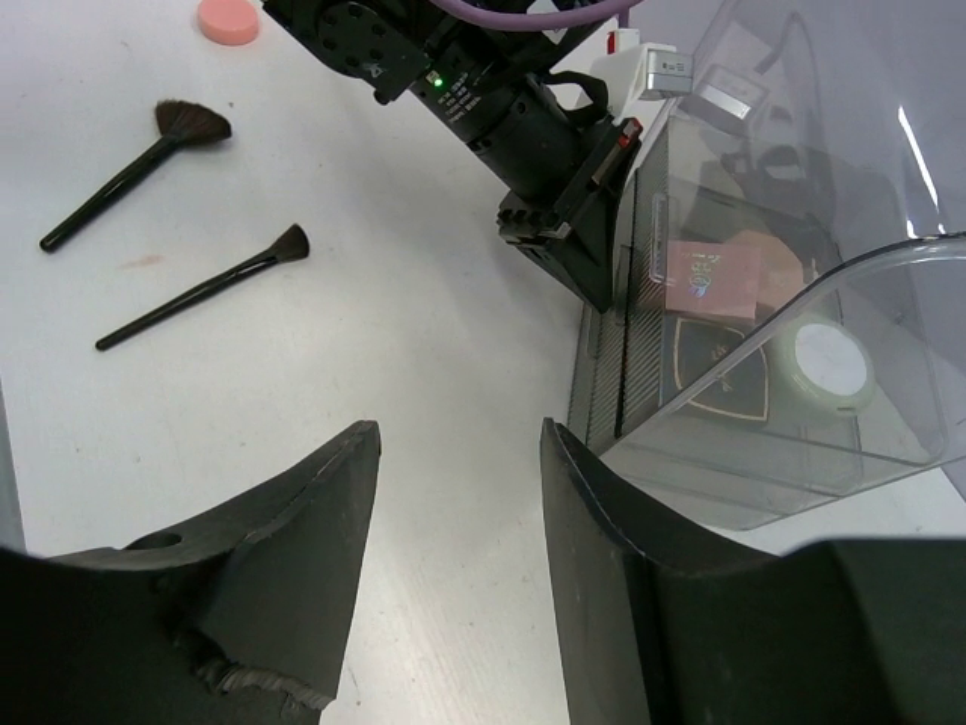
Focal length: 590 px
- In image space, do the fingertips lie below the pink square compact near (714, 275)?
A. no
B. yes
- B. yes
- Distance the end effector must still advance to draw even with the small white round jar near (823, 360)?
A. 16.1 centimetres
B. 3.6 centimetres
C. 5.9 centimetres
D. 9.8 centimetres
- A. 16.1 centimetres
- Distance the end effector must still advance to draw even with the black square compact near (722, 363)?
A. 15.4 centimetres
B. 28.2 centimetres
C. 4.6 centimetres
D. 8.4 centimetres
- D. 8.4 centimetres
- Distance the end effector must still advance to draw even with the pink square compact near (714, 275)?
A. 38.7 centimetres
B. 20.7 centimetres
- B. 20.7 centimetres
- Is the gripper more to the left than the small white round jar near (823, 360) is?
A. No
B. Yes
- B. Yes
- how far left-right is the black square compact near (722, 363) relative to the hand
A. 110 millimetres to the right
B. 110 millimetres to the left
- A. 110 millimetres to the right
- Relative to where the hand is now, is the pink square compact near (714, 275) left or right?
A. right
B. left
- A. right
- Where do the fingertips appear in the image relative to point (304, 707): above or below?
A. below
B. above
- B. above
